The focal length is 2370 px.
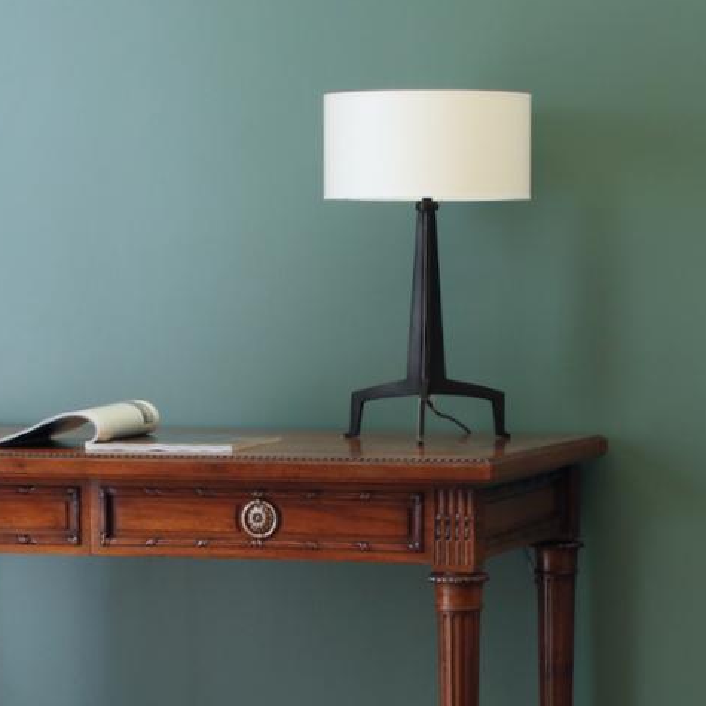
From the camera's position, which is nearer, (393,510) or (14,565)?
(393,510)

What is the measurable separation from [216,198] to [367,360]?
40 centimetres

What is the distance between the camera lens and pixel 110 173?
435 cm

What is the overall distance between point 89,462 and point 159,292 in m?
0.79

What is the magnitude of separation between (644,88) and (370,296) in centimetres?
59

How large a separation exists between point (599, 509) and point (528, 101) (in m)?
0.72

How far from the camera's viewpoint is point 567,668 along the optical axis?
402cm

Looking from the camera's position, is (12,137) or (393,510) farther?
(12,137)

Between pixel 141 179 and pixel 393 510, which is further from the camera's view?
pixel 141 179

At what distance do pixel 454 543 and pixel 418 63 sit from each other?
1059 millimetres

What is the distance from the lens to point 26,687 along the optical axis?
438 centimetres

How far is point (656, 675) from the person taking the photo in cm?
411

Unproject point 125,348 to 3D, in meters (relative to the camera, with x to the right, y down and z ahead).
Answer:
(-0.42, -0.01, 4.35)

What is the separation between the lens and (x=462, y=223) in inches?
165

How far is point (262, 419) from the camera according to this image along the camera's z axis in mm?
4280

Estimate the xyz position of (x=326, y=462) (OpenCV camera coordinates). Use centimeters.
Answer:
(-4, 16, 351)

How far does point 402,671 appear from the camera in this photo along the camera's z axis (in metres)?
4.22

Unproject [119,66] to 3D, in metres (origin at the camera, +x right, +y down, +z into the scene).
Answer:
(-0.42, -0.52, 4.34)

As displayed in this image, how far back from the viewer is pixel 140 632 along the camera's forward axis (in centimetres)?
433

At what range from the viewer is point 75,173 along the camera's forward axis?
4364 millimetres

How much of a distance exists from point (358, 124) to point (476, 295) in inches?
19.8
